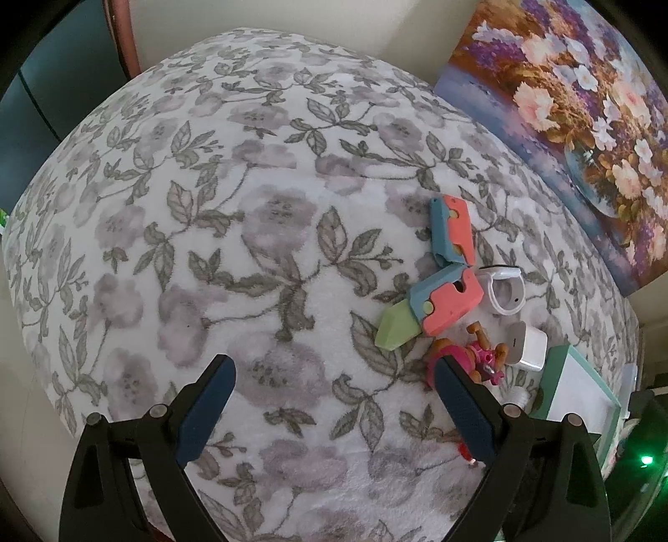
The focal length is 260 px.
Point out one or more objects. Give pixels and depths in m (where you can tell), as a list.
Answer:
- doll (480,355): 0.174 m
- bottle (462,449)

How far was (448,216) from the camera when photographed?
211 millimetres

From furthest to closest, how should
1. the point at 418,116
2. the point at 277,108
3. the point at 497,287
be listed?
the point at 418,116 → the point at 277,108 → the point at 497,287

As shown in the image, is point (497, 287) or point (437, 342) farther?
point (497, 287)

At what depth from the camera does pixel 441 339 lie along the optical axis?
7.46 inches

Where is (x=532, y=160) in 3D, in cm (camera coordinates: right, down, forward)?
(32.8, -20.7, 28.7)

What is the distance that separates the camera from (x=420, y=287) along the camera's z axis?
0.19 meters

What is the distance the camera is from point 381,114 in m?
0.27

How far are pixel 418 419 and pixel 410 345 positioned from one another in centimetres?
6.2

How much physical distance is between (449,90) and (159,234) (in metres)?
0.45

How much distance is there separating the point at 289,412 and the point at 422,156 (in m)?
0.29

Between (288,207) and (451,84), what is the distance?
13.66 inches

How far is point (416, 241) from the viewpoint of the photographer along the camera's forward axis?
0.22 m

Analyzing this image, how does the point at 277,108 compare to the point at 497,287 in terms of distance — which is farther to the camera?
the point at 277,108

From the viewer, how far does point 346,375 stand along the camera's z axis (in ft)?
0.59

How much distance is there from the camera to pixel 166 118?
226 mm

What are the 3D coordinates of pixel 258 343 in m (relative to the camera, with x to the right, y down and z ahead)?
(-0.054, 0.041, 0.177)

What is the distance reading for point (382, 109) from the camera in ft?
0.89
